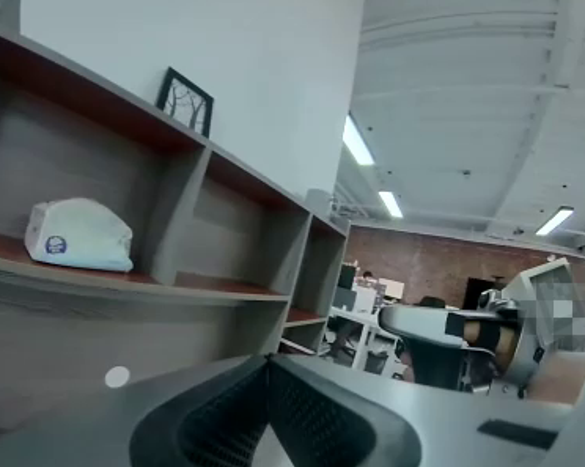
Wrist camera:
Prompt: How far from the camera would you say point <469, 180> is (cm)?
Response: 298.4 centimeters.

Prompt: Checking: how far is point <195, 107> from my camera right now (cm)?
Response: 40.3 centimeters.

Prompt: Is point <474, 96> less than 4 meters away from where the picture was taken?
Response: Yes.

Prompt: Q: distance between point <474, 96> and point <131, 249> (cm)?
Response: 268.0 centimeters.

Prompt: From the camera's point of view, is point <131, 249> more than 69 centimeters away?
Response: No.

